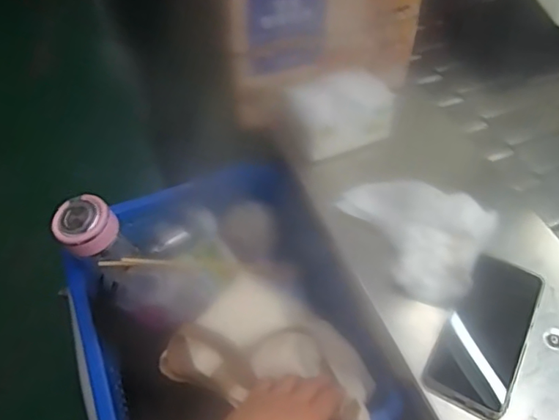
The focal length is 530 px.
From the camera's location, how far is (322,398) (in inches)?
20.69

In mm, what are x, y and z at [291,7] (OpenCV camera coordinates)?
(16, -253, 658)

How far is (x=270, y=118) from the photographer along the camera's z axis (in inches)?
28.90

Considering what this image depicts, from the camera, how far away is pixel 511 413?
0.502m

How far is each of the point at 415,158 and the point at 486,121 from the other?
0.186 m

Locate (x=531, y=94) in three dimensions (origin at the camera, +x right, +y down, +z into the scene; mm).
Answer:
(452, -206, 926)

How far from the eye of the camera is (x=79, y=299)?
2.119 feet

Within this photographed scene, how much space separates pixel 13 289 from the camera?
145.8cm

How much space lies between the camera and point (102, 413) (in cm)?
56.7

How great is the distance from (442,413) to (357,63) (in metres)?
0.465

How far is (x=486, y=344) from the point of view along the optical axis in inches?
21.63

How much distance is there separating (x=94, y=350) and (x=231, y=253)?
0.218 meters

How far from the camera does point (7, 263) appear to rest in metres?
1.484

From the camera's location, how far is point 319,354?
2.027 ft

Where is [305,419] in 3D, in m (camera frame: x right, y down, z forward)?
(0.025, 0.188, 0.487)

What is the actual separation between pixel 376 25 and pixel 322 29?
7.8 cm
